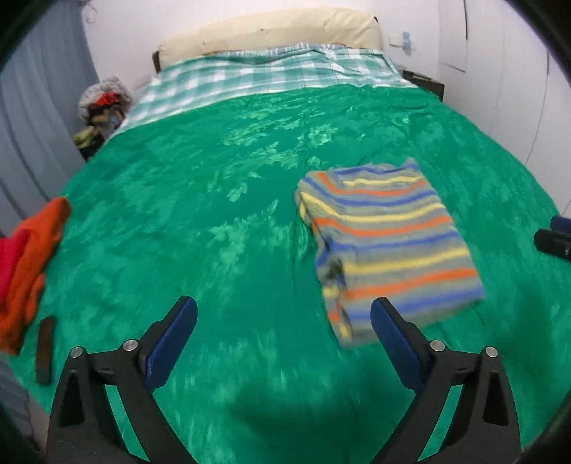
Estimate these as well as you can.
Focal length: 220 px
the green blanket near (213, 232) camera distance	12in.
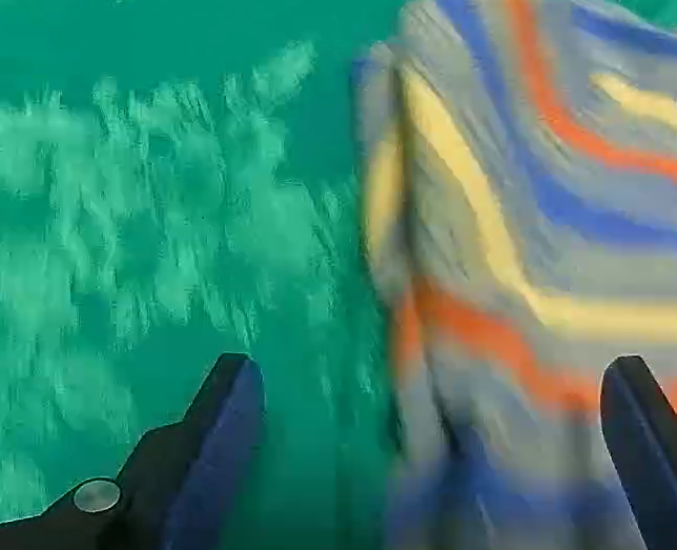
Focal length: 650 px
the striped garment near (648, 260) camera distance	7in.
